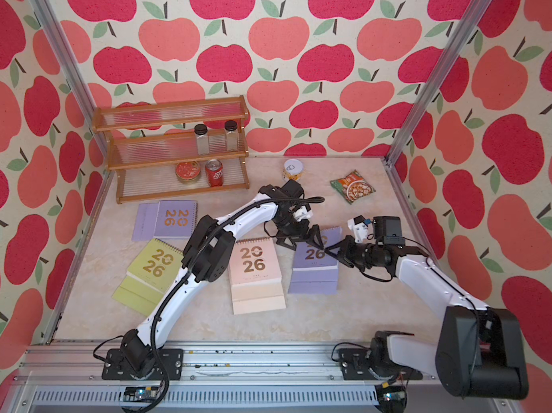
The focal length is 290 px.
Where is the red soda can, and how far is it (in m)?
(215, 168), 1.040 m
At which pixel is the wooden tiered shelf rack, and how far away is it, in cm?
(168, 148), 117.9 cm
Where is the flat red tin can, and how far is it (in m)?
(186, 172), 1.116 m
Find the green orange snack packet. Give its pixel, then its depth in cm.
(356, 187), 109.4 cm
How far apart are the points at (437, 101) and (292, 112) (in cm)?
48.1
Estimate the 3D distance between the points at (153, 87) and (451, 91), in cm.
97.8
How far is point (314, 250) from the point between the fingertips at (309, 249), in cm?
2.8
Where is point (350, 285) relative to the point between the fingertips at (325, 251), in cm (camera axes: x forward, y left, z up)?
1.5, -7.9, -10.7
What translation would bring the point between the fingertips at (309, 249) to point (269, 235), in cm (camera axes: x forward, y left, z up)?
-7.8, 13.3, 6.0
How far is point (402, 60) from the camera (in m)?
0.954
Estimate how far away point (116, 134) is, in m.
1.161
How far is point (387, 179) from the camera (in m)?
1.162
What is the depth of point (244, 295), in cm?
85.0
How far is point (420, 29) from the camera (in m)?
0.877
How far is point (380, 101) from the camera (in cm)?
107.0
